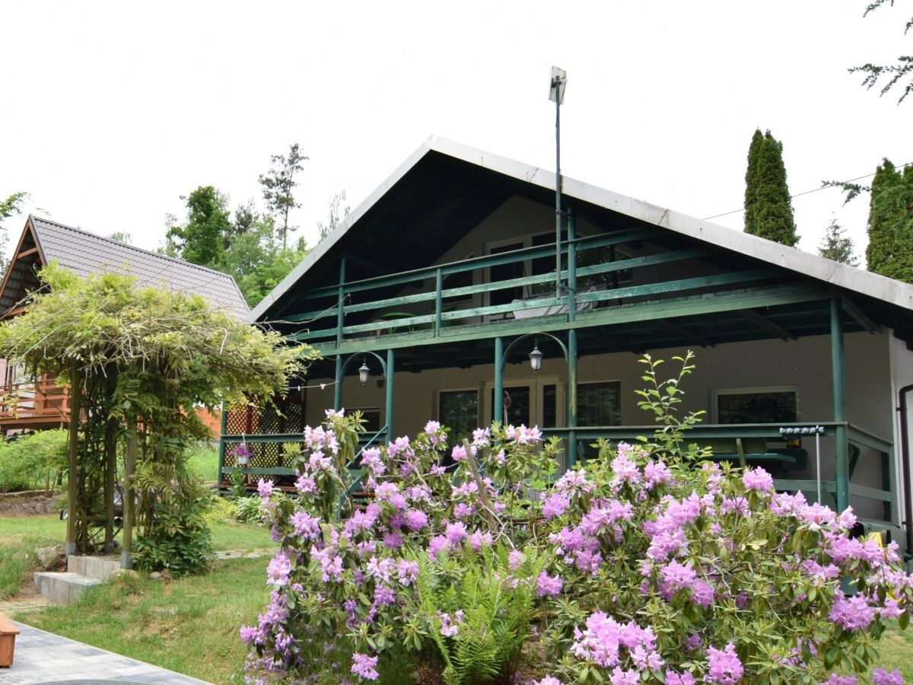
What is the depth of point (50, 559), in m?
8.633
